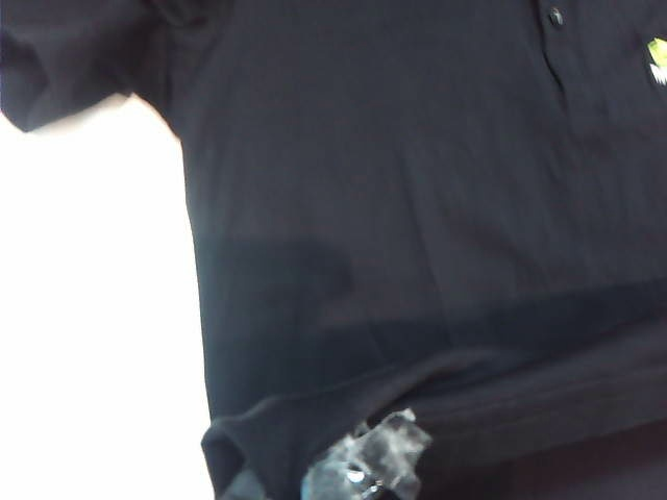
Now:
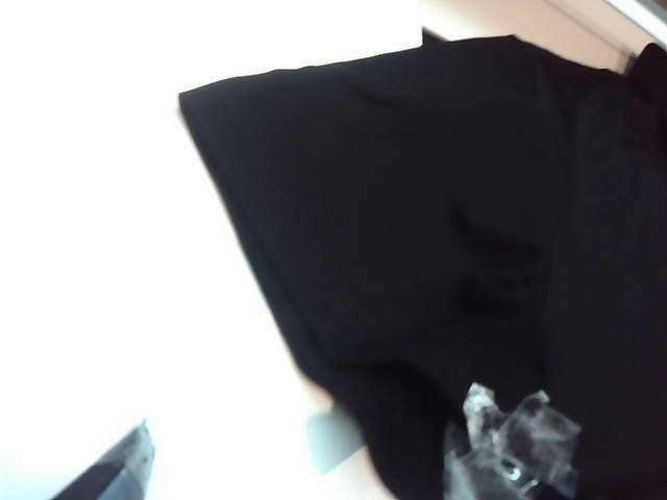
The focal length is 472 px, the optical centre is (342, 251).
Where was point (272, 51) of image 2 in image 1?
out of view
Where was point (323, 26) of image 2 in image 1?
out of view
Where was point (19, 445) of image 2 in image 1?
out of view
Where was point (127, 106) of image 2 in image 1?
out of view
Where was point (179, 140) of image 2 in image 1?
out of view
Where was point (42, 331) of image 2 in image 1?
out of view
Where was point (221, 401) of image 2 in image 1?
out of view
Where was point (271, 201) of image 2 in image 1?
out of view
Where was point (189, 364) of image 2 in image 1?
out of view
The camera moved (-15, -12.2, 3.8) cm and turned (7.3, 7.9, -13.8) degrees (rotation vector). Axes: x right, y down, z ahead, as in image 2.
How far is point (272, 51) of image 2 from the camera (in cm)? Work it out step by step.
In image 1: out of view, so can't triangulate
Depth by eye ≈ 17.7 cm
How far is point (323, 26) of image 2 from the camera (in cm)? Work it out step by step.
In image 1: out of view, so can't triangulate
Depth by eye ≈ 19.4 cm
